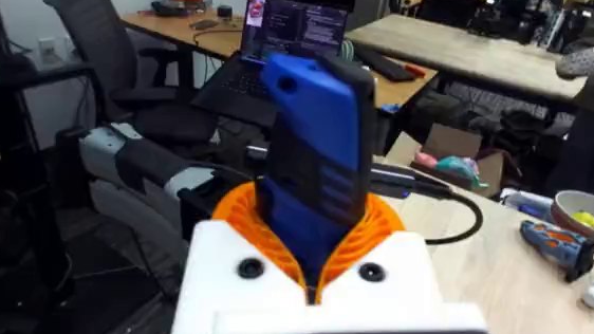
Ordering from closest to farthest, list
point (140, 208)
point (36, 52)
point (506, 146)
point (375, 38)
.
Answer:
1. point (140, 208)
2. point (36, 52)
3. point (375, 38)
4. point (506, 146)

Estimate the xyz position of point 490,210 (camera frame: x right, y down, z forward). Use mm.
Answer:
(386, 87, 766)

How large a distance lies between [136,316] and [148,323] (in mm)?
57

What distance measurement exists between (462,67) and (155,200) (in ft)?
6.189

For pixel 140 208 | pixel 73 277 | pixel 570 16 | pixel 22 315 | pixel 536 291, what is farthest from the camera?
pixel 570 16

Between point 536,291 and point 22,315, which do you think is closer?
point 536,291

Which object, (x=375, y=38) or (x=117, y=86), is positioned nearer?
(x=117, y=86)

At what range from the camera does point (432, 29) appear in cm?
256.8

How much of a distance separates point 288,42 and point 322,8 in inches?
5.35

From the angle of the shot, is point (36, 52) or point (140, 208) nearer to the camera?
point (140, 208)

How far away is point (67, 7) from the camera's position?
4.534ft

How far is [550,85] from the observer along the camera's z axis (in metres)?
1.837

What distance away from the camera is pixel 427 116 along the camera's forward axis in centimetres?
255.0

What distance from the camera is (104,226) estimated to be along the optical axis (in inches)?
73.19

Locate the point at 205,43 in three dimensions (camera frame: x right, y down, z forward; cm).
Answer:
(-42.7, -57.7, 180.3)

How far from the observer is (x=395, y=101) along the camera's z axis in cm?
141.8

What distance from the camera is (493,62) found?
6.723ft

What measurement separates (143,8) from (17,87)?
1.390 metres

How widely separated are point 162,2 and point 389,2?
1.760m

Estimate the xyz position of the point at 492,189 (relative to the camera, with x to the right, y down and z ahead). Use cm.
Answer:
(48.8, 5.7, 96.3)

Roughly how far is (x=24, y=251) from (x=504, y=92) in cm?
226.0

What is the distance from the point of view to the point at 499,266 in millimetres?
644

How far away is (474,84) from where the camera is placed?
1.933 m
